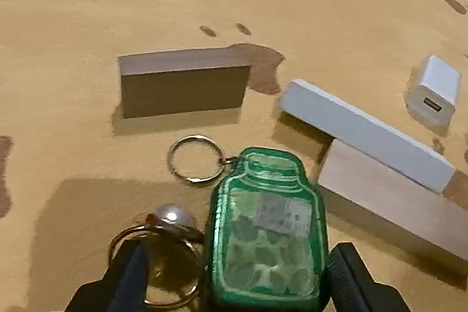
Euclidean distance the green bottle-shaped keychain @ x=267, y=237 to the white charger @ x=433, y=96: 150 millimetres
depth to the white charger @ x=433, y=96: 210 millimetres
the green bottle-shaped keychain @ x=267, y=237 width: 42 millimetres
